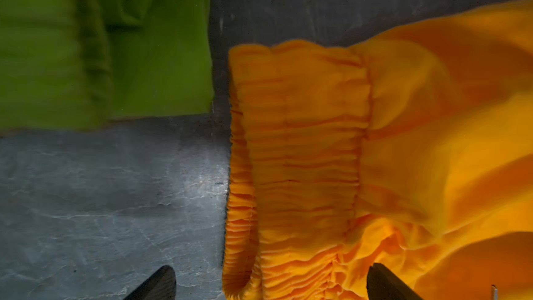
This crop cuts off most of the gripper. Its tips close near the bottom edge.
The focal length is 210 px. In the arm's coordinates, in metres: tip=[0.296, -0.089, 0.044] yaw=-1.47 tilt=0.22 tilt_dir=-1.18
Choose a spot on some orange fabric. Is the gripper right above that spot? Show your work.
Orange fabric: at (386, 103)
Going straight down, the gripper lands at: (270, 281)
Gap right in the picture: about 0.037 m
Gap up in the picture: about 0.075 m
Picture right, in the arm's axes = (cos(yaw), sin(yaw)) = (cos(-1.47), sin(-1.47)) = (0.101, -0.995)
Picture up, in the arm's axes = (-sin(yaw), cos(yaw)) = (0.995, 0.101)
Move = gap right * picture right + gap up * picture up = 0.037 * (0.101, -0.995) + 0.075 * (0.995, 0.101) = (0.078, -0.029) m
Target = tip + move = (0.296, -0.089) + (0.078, -0.029) = (0.374, -0.118) m
Length of the move = sqrt(0.078^2 + (-0.029)^2) = 0.083 m
Lined up (within 0.02 m)? 0.083 >= 0.02, so no
